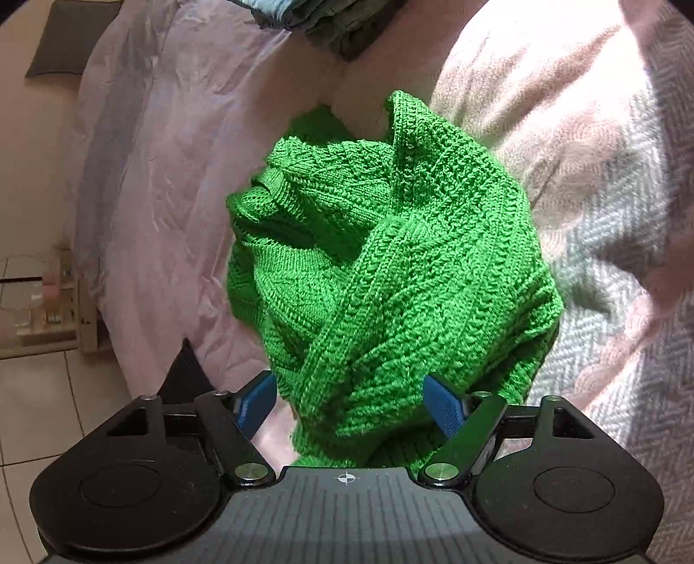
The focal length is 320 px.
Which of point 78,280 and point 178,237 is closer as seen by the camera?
point 178,237

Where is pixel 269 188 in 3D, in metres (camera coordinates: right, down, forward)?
(-0.080, -0.115, 0.316)

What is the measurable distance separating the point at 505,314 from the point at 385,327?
2.66 inches

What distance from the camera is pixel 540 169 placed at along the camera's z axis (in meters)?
0.18

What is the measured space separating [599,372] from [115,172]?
1307 millimetres

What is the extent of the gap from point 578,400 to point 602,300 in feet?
0.22

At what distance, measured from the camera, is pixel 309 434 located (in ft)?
0.72

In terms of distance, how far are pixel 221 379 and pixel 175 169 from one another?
40.9 centimetres

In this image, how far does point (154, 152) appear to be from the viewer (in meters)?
0.62

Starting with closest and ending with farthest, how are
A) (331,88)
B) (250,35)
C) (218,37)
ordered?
(331,88), (250,35), (218,37)

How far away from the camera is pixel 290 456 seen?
357 mm

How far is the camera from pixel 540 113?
0.17 meters

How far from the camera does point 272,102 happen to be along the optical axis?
360 mm

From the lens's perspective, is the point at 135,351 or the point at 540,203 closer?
the point at 540,203

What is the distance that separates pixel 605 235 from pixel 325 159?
0.729ft

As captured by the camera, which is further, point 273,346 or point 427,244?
point 273,346

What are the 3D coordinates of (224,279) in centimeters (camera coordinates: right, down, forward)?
(-17.5, -2.9, 44.0)

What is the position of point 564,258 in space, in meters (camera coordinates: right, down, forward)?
(0.140, -0.026, 0.173)

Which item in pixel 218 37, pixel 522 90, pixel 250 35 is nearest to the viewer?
pixel 522 90

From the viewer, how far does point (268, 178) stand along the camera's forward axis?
0.32 metres

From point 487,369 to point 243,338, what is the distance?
1.071ft

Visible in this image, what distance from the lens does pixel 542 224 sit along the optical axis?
181 mm

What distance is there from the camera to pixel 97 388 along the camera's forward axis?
1613 mm
